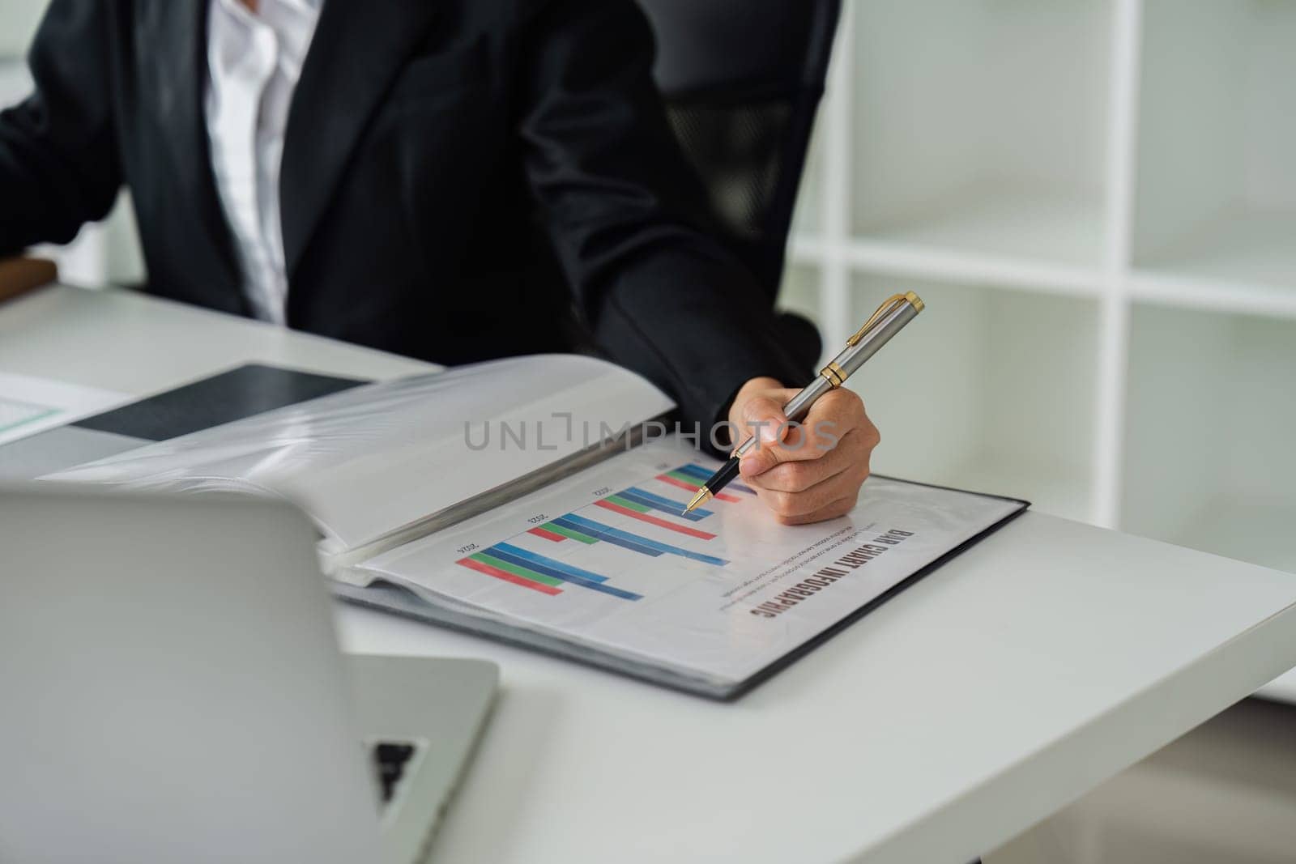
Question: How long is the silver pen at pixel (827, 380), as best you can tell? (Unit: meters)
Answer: roughly 0.138 m

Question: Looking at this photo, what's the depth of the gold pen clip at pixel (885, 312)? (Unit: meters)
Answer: roughly 0.907 m

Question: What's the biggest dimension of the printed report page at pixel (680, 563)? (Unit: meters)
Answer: roughly 0.265 m

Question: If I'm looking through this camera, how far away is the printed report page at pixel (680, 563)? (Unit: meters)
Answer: roughly 0.839 m

